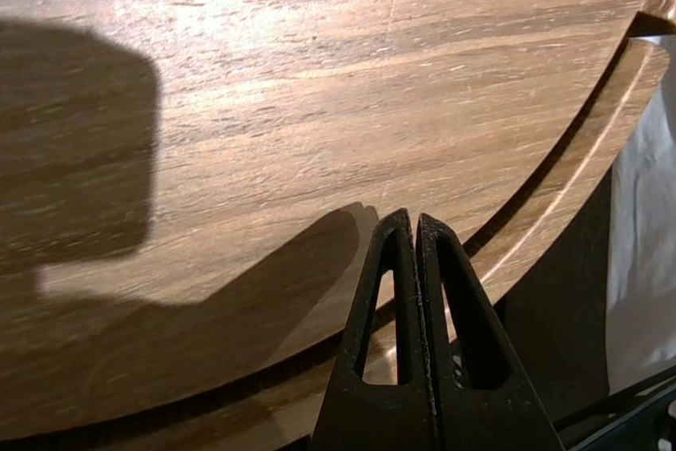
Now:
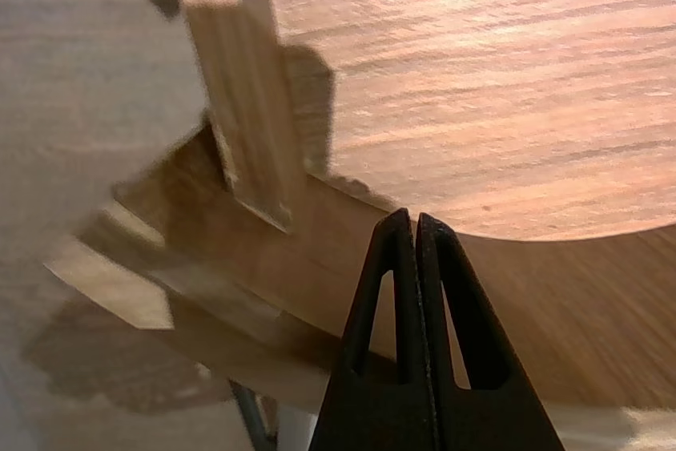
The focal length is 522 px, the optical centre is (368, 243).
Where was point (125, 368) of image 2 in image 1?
out of view
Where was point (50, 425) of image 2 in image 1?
out of view
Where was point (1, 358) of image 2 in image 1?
out of view
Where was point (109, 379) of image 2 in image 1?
out of view
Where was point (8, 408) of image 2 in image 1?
out of view
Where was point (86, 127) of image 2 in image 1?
out of view
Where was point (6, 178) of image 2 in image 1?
out of view
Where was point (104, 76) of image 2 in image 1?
out of view
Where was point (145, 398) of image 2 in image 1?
out of view
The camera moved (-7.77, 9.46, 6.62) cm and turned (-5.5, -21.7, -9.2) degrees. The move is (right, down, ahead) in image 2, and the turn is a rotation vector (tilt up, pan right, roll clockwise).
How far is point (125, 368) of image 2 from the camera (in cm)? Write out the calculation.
Match in image 1: out of view, so can't triangulate
Depth by eye ≈ 85.8 cm
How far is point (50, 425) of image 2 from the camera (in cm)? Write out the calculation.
Match in image 1: out of view, so can't triangulate
Depth by eye ≈ 89.2 cm
